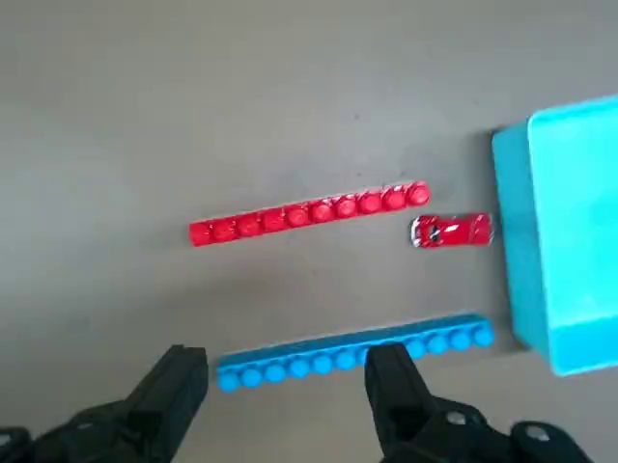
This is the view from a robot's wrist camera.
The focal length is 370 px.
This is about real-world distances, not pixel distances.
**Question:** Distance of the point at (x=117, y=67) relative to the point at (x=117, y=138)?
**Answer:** Roughly 3.6 in.

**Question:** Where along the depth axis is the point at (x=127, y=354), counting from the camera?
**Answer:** The depth is 20.9 in.

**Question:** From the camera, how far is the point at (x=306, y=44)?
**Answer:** 18.9 in, roughly.

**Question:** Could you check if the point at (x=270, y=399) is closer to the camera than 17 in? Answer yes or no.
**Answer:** no

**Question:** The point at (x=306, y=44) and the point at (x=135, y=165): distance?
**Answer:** I get 10.9 in.

